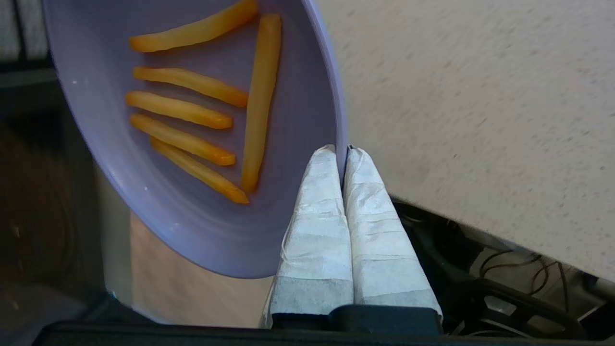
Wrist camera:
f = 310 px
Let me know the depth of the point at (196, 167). around 201 mm
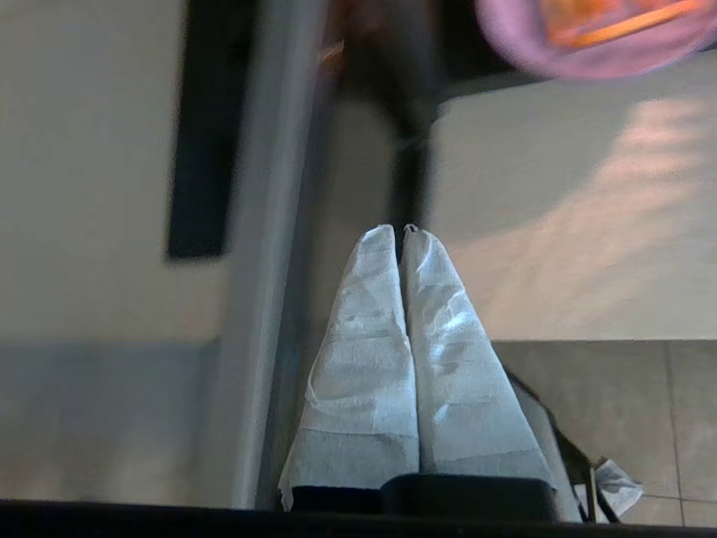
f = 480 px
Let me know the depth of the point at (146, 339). around 592 mm
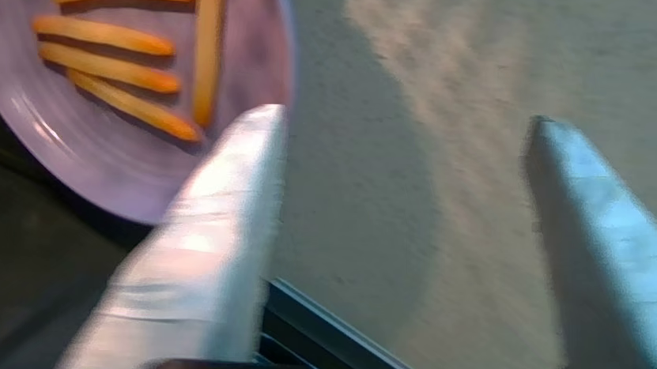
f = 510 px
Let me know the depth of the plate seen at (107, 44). around 265 mm
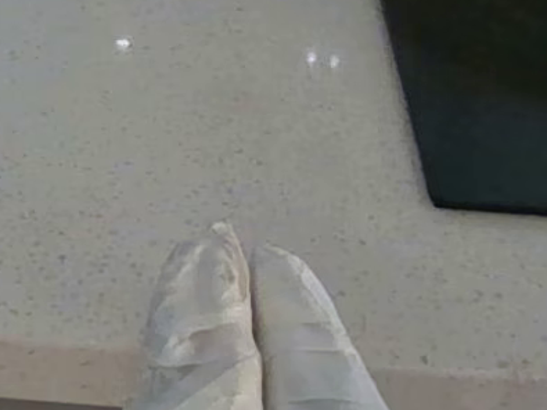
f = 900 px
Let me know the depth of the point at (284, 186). around 433 mm
